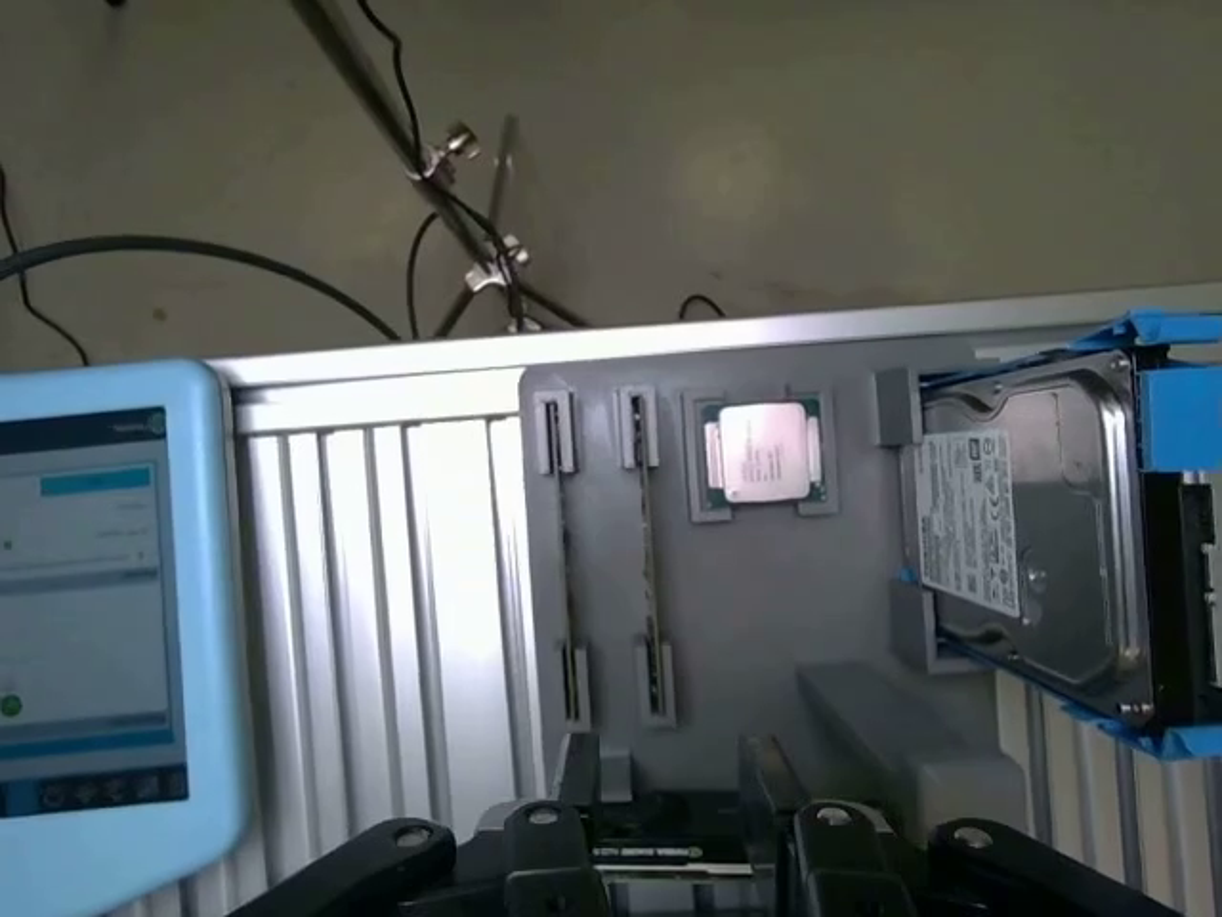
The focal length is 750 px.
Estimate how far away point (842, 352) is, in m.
0.340
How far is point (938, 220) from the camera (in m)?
1.211
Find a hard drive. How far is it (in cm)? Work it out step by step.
Pixel: (1037, 514)
Edge pixels: (1051, 358), (1067, 698)
Apparent size = sqrt((1067 - 1051)^2 + (698 - 358)^2) = 340 px
Physical size ≈ 10.2 cm
Depth = focal length * physical size / apparent size = 750 * 10.2 / 340 = 22.5 cm
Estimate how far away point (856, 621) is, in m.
0.338
